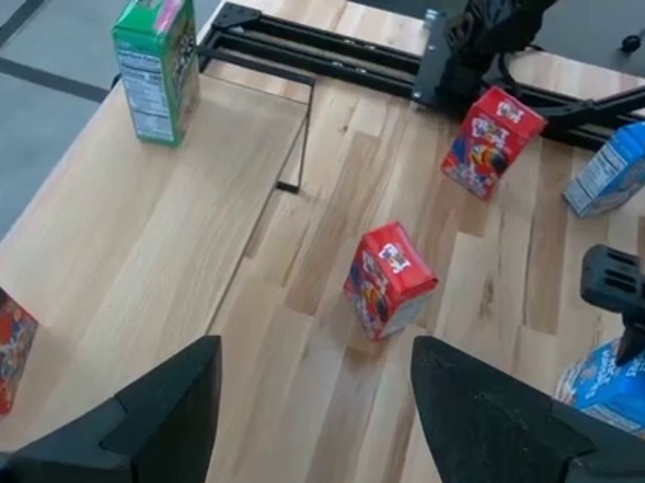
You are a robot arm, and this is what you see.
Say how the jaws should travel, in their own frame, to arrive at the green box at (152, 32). 0.105 m left; 0.102 m up; 0.306 m forward
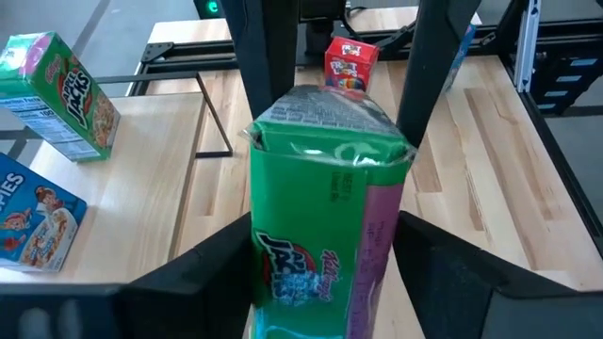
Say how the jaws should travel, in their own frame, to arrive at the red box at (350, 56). 0.061 m right; 0.063 m up; 0.401 m forward
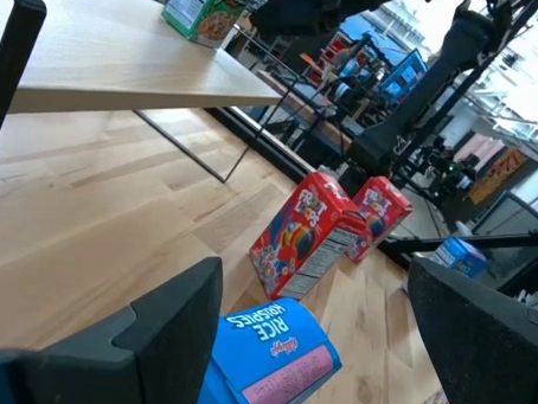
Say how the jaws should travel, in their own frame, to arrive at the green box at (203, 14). 0.099 m left; 0.111 m up; 0.353 m forward
